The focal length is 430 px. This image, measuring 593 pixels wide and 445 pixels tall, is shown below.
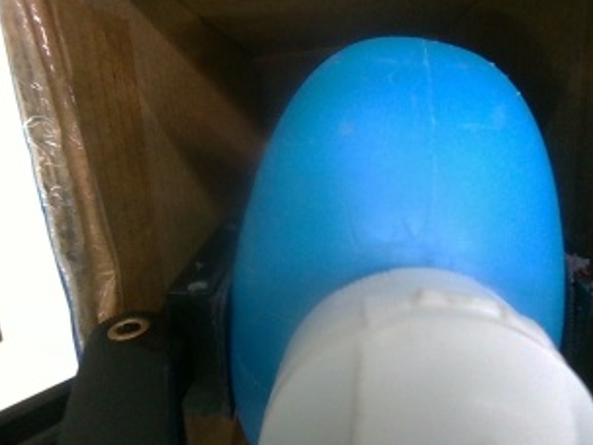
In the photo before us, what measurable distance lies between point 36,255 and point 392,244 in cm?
26.7

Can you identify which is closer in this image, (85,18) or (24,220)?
(85,18)

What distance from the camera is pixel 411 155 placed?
0.070m

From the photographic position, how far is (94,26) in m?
0.076

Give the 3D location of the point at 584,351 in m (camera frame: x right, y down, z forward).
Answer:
(0.053, 0.024, 0.073)

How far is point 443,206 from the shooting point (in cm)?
7.0

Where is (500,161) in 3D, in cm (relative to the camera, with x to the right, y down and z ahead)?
(3.6, -1.1, 7.2)

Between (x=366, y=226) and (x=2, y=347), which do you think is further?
(x=2, y=347)

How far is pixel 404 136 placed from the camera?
2.79 inches

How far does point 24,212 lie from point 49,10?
0.237m

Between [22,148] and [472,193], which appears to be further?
[22,148]

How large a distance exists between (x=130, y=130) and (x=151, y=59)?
0.021 meters

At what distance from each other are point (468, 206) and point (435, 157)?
1.0 cm

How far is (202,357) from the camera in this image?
79mm

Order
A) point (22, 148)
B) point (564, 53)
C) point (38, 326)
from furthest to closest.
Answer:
point (38, 326)
point (22, 148)
point (564, 53)

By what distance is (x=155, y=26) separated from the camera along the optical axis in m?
0.101

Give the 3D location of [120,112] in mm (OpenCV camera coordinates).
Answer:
(-33, -21, 84)

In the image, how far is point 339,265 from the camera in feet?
0.232

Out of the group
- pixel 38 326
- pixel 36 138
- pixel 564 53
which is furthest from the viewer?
pixel 38 326

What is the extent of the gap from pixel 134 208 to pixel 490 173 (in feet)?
0.200

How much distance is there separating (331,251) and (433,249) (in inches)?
0.67

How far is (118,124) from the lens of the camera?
0.273 feet

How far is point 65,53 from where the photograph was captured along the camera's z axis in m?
0.068
